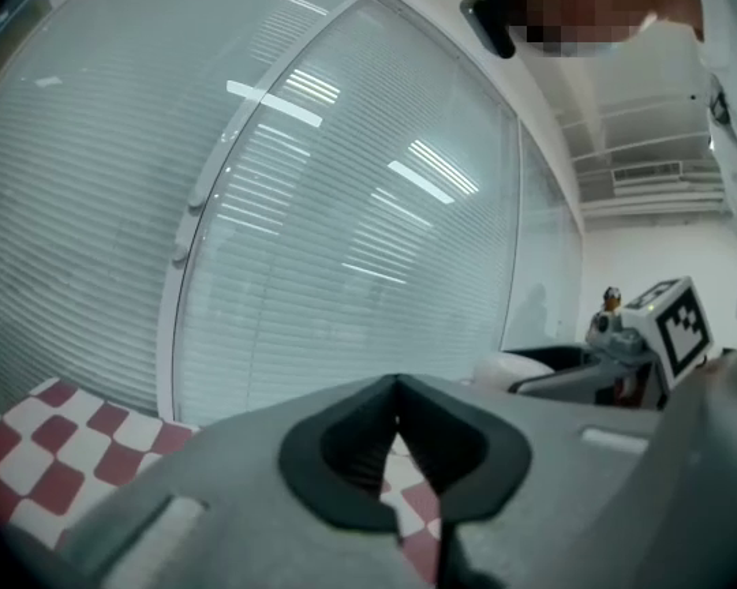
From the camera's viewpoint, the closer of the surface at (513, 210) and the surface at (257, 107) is the surface at (257, 107).
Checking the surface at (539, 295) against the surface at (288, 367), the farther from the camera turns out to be the surface at (539, 295).
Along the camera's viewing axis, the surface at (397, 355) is 58 centimeters out.
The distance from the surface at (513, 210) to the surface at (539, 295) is 61 centimeters.
